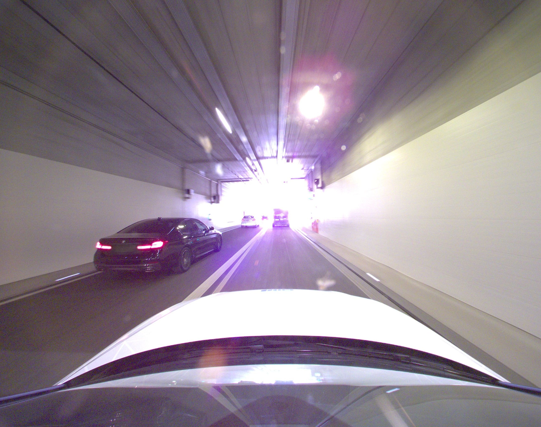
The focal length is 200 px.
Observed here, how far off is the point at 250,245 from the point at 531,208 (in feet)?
28.0

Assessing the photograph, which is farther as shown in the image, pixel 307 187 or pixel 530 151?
pixel 307 187

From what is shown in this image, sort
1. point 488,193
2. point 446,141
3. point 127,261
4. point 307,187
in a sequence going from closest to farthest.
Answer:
point 488,193 < point 446,141 < point 127,261 < point 307,187

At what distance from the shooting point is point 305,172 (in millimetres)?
18322

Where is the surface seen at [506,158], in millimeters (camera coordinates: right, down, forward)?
(2991, -679, 2611)

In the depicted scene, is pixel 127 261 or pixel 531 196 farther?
pixel 127 261

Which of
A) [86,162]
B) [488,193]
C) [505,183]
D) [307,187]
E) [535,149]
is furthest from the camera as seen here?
[307,187]

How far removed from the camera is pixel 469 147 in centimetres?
309

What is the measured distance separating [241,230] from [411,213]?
16102mm

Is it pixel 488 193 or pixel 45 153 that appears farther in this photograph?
pixel 45 153

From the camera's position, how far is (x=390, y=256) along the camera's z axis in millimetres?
5385

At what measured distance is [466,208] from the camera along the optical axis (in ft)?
10.5

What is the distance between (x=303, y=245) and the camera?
9334mm

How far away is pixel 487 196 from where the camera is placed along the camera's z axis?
2.86 metres

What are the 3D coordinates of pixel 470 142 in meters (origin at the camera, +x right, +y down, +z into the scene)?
(2.98, -1.05, 3.08)

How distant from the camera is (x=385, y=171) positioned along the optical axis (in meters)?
5.47

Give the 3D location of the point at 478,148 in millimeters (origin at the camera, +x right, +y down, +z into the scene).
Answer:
(2983, -922, 2963)

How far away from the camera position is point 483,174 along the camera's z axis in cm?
291

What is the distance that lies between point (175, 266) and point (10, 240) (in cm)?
368

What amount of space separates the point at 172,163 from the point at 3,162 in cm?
740

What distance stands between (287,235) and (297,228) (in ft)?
21.9

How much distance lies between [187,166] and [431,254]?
45.2 ft

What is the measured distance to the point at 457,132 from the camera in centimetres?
328
